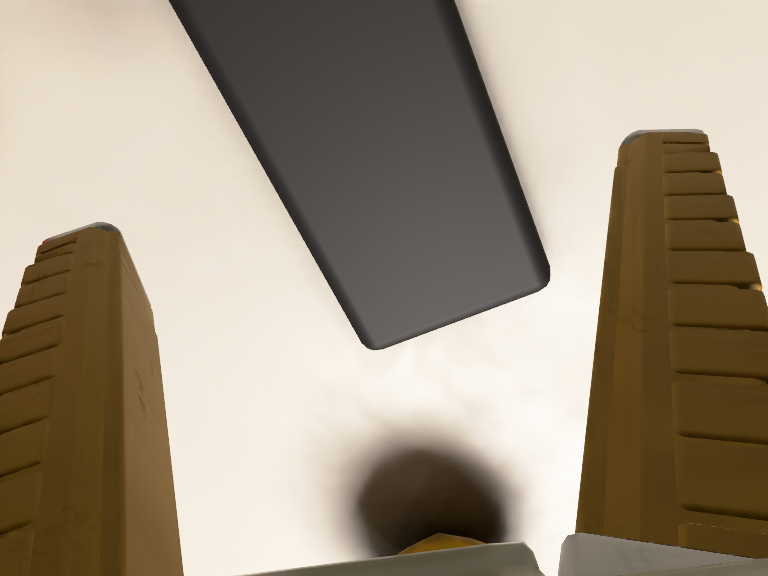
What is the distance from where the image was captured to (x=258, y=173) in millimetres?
238

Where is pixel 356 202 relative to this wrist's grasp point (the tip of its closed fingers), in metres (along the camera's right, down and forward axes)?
(-0.006, -0.014, 0.060)

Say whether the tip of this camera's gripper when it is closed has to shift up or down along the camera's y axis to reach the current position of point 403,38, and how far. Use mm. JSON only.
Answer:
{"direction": "up", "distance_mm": 61}

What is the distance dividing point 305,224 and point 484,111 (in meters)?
0.07

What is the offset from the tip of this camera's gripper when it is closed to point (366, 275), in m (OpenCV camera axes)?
(-0.003, 0.011, 0.074)

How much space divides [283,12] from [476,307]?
0.12m

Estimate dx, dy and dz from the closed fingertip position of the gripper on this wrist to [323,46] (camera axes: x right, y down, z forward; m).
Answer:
(-0.015, -0.059, 0.034)

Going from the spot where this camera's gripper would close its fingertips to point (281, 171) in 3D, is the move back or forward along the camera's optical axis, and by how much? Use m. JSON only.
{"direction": "forward", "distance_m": 0.054}

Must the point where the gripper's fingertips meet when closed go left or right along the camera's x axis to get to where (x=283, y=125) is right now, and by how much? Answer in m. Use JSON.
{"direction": "left", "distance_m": 0.029}

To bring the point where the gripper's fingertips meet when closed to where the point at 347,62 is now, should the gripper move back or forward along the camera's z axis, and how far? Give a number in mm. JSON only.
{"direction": "forward", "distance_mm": 36}

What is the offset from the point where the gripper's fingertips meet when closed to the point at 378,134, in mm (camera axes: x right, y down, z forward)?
(2, -35, 48)

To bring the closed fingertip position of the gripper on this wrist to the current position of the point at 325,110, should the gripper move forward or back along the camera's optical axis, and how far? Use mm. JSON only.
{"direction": "forward", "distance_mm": 44}

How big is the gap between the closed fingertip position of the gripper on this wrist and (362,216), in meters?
0.06

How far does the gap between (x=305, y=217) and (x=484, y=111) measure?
71 millimetres

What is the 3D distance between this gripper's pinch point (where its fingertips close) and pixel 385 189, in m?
0.06

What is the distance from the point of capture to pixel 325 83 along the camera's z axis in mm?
207

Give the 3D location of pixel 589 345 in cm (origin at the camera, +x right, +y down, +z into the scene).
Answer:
(8.7, 2.4, 27.8)

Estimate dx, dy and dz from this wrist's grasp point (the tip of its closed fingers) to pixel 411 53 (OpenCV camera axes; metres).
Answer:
(0.012, -0.057, 0.035)

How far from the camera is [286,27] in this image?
19.9cm

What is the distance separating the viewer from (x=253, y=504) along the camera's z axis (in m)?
0.32
